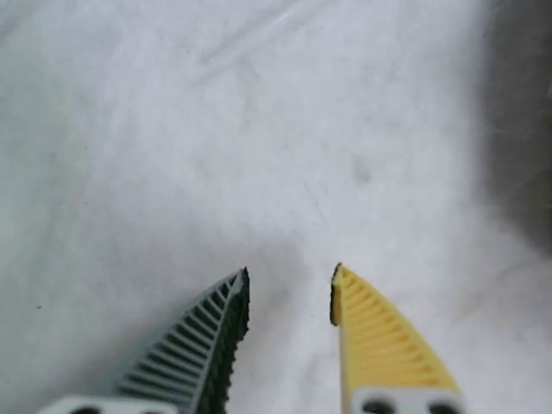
Tell me how far it is between the point at (171, 147) and the point at (253, 388). [metres]
Answer:
Around 0.102 m, point to point.
In this photo, does the point at (411, 95) lie less than 0.09 m from the point the shot was taken from? Return a boolean.
Answer:
False
The point at (171, 147) — depth, in metres?
Answer:
It's about 0.164 m away.
Give the depth of the point at (253, 388) relative to the camera. [metres]
Answer:
Looks like 0.150 m.
Are the camera and the point at (334, 28) less than 0.4 m apart? Return a boolean.
Answer:
True
Can you tell how far the point at (29, 374) is from the camera, in metres?
Answer:
Maybe 0.150 m.
Tell me the distance between the point at (323, 315) and the point at (224, 141). [metres]
Answer:
Estimated: 0.083 m.
